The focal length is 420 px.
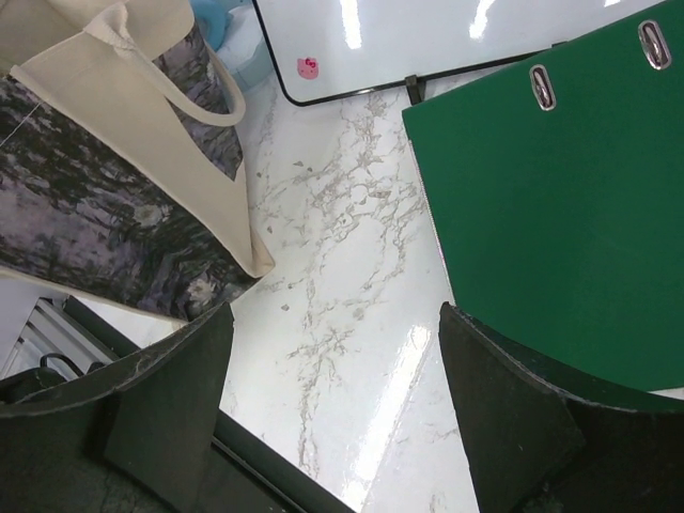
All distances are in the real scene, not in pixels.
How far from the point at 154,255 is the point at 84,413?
0.429 meters

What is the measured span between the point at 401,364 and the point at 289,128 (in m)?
0.340

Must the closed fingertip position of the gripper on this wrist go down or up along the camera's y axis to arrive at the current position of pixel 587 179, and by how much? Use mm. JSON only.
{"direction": "up", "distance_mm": 84}

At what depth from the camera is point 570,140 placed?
1.103 ft

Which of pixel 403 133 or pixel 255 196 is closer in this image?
pixel 403 133

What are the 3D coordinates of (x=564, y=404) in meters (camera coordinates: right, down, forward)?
(0.036, 0.024, 0.067)

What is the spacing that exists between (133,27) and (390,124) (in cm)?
27.4

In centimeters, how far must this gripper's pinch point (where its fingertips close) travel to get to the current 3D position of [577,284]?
26.5

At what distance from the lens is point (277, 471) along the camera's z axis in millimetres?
434

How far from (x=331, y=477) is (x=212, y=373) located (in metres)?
0.333

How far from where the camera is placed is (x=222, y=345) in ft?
0.448

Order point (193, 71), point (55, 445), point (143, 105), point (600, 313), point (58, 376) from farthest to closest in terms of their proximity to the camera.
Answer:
point (58, 376) → point (193, 71) → point (143, 105) → point (600, 313) → point (55, 445)

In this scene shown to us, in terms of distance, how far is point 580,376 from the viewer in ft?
0.273

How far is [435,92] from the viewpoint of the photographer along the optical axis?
1.531 ft

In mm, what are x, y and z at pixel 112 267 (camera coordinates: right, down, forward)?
(-233, 10, 424)

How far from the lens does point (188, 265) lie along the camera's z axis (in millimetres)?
495

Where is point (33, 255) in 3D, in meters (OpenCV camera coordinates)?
(-0.265, -0.001, 0.358)

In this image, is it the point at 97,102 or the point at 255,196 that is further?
the point at 255,196

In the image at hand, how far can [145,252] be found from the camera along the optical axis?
1.474ft

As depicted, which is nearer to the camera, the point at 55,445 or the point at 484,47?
the point at 55,445

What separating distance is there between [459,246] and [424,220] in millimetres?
71

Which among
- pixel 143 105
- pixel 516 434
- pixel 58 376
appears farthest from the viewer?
pixel 58 376

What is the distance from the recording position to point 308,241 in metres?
0.492

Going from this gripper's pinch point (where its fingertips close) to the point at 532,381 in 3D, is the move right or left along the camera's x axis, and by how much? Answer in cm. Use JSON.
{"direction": "right", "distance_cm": 3.9}

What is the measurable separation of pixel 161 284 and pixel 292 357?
6.77 inches

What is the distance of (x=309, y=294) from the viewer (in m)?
0.472

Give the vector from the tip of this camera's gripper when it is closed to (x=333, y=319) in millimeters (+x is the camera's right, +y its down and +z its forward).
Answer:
(-5, 45, 301)
